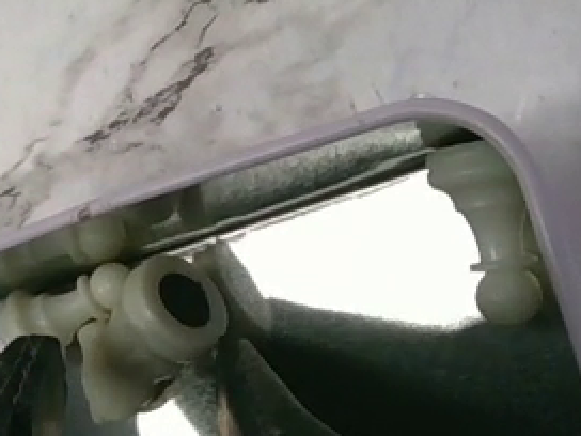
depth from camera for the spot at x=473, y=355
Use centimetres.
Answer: 13.6 centimetres
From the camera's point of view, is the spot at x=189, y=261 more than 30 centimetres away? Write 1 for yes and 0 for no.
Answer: 0
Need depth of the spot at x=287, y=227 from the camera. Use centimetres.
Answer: 14.9 centimetres
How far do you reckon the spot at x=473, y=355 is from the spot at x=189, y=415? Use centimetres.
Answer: 5.0 centimetres
